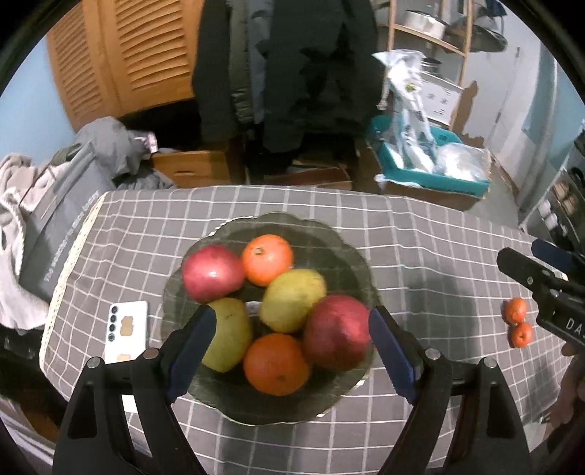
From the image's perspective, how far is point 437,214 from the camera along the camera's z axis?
0.327 meters

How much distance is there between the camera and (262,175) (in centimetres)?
77.6

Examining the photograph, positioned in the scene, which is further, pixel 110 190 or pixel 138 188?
pixel 138 188

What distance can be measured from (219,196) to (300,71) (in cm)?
31.1

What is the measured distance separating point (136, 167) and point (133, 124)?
0.253 metres

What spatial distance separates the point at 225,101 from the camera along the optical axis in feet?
1.487

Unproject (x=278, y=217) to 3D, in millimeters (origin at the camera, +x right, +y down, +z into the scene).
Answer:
(-16, -37, 286)

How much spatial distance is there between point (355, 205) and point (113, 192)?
47.2 centimetres

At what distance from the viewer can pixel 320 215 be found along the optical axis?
32.7cm

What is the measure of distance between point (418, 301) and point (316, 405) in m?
0.173

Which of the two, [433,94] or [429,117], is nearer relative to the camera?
[433,94]

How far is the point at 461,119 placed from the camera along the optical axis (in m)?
1.097

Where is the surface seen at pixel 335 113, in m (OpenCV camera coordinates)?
(0.120, -0.356, 0.518)

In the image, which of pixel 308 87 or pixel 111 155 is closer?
pixel 308 87

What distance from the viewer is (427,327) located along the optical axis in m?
0.225

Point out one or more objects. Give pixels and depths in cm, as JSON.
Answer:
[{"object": "counter", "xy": [420, 238], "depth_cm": 29.7}, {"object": "fruit bowl", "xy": [328, 234], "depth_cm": 27.1}, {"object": "phone", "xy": [126, 331], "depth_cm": 23.0}]

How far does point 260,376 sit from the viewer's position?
0.179m

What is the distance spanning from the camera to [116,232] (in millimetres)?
318
